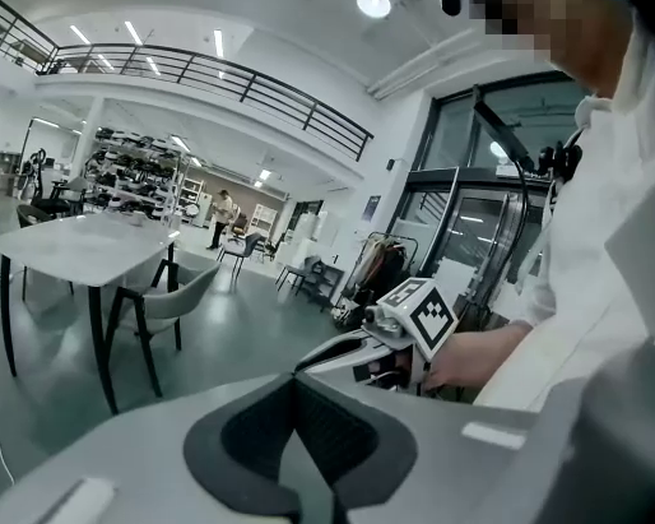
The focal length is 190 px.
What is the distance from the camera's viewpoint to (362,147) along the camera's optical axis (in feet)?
12.625

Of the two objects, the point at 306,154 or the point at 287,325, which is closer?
the point at 287,325

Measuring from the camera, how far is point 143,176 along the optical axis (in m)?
2.183

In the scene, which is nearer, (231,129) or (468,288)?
(468,288)

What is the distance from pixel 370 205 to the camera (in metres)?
3.299

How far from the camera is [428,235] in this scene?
2.571m

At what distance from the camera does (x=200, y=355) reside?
108.5 centimetres

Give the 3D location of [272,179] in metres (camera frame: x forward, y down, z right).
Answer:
(4.996, -2.308, -1.461)

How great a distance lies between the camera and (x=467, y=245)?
2039mm

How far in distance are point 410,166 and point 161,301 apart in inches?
143.40

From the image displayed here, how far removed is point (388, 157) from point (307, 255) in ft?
7.633

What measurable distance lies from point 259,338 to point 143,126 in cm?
559.1

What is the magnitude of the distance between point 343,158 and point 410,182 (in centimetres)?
129.4

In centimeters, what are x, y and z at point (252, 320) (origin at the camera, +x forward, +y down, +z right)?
(188.6, 62.3, -78.5)

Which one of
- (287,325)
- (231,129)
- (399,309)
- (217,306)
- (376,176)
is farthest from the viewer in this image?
(376,176)

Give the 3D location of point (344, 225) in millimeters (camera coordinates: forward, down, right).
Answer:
(3811, -725, 342)

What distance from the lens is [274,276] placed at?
391.6cm

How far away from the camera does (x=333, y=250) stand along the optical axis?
12.646ft

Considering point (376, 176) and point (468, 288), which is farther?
point (376, 176)

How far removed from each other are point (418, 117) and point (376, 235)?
2.222 metres

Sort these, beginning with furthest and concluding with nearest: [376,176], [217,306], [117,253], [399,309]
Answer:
[376,176]
[217,306]
[117,253]
[399,309]

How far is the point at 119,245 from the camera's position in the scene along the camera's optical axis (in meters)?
0.570

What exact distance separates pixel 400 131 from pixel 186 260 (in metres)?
4.211
